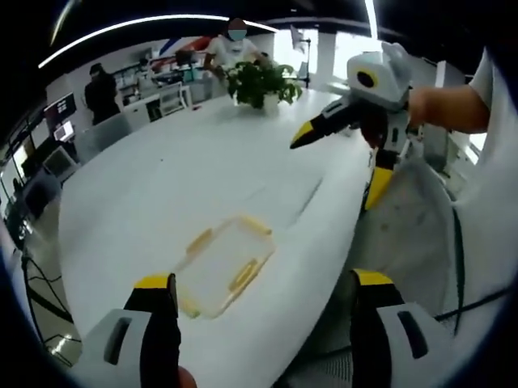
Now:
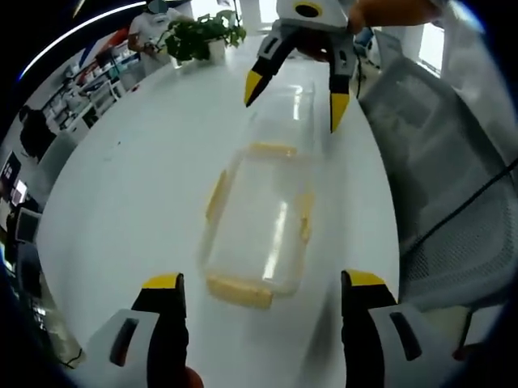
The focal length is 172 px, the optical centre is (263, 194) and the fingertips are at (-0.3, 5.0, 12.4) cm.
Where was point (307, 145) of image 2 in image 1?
[288, 225]
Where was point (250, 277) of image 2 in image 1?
[194, 299]
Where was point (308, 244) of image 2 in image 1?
[238, 297]
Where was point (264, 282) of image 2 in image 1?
[201, 306]
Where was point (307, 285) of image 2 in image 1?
[224, 320]
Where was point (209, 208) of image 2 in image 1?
[190, 247]
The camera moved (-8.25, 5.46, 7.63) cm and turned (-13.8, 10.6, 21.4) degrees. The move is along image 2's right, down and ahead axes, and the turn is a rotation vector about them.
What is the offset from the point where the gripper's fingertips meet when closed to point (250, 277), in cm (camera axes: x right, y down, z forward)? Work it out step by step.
In image 1: (194, 299)
Lens distortion: too large to triangulate
Estimated depth ≈ 15.8 cm
Right of the camera ≈ -1.3 cm
Down from the camera ≈ 8.3 cm
Offset = (right, down, depth) − fingertips = (-1.3, 8.3, 15.8) − (-0.3, 5.0, 12.4) = (-1.0, 3.3, 3.4) cm
Between the fingers? no
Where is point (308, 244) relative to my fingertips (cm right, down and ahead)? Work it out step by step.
In image 1: (238, 297)
Lens distortion: large, but it has little effect on this depth
Without the rotation = (238, 297) rotated by (13.8, -10.6, -21.4) degrees = (239, 257)
Shift in x = 239 − 308 = -69 px
Pixels from centre = 239 − 263 = -24 px
Depth = (focal length × move right − pixels from centre × move ahead) / shift = (172 × (-8.25) − (-24) × 7.63) / (-69) = (-1419 − (-183.12)) / (-69) = -1235.88 / (-69) = 17.9 cm
Right of the camera ≈ 5.0 cm
Down from the camera ≈ 5.6 cm
Offset = (right, down, depth) − fingertips = (5.0, 5.6, 17.9) − (-0.3, 5.0, 12.4) = (5.3, 0.6, 5.5) cm
Between the fingers? no
